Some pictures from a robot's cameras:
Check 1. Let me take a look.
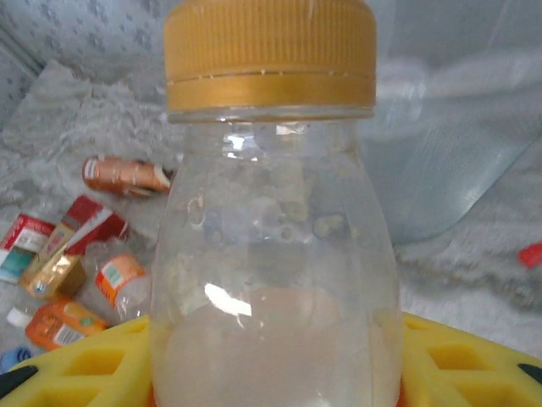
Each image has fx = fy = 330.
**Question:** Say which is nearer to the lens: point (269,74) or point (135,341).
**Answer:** That would be point (269,74).

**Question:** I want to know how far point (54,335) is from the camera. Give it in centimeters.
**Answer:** Approximately 37.1 centimetres.

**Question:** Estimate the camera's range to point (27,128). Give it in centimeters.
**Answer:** About 65.6 centimetres from the camera.

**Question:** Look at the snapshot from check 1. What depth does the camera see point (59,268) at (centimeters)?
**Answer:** I'd estimate 41.8 centimetres.

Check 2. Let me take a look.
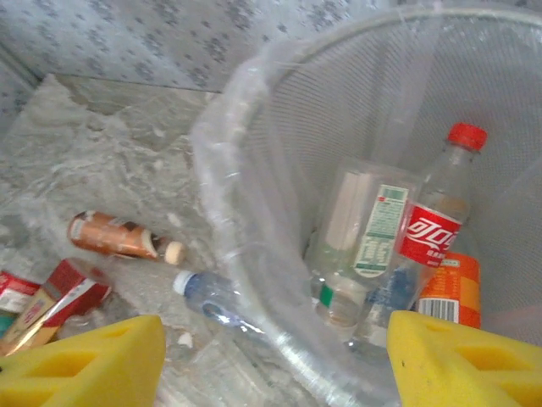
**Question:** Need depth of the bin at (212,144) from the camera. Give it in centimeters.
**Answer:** It's roughly 21.2 centimetres from the lens.

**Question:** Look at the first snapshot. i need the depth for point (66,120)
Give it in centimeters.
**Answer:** Close to 64.1 centimetres.

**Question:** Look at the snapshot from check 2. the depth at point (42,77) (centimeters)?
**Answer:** Somewhere near 72.9 centimetres.

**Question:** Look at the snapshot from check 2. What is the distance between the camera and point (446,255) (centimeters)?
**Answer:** I'd say 32.8 centimetres.

